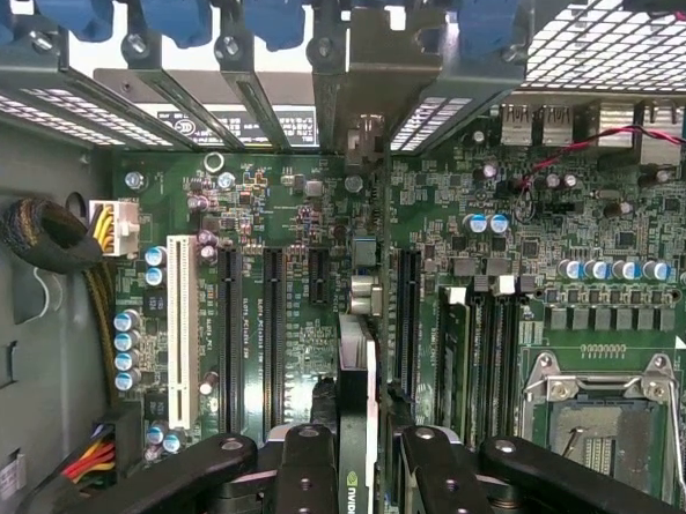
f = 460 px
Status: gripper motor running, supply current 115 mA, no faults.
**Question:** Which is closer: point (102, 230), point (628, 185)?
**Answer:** point (102, 230)

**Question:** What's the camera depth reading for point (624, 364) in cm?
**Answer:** 21.8 cm

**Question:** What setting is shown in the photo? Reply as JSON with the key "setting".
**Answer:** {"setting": "inside an open computer case"}

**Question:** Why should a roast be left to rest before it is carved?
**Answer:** Resting helps the meat hold on to its juices when it is cut.

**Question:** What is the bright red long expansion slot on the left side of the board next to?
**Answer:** That slot is white, not red; it's next to a black slot.

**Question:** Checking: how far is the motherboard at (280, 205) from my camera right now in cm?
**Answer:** 21.0 cm

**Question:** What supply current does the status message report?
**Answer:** The reported supply current is 115 mA.

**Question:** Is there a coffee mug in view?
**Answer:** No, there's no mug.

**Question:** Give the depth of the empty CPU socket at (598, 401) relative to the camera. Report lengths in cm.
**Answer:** 21.7 cm

